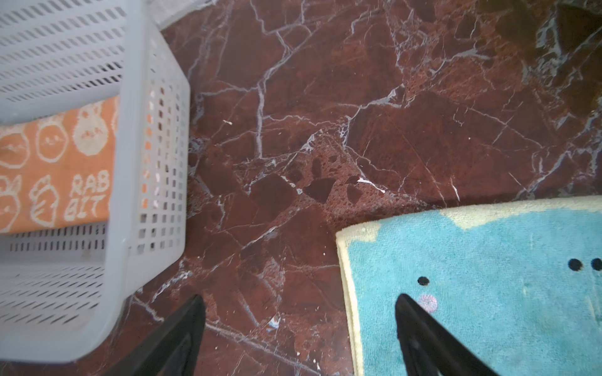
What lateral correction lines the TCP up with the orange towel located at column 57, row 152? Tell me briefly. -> About 11.2 inches left, I think.
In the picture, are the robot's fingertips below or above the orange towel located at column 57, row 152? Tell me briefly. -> The robot's fingertips appear below the orange towel located at column 57, row 152 in the picture.
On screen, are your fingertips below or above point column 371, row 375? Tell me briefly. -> In the photo, the fingertips are above point column 371, row 375.
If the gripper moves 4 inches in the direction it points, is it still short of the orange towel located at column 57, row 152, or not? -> Yes
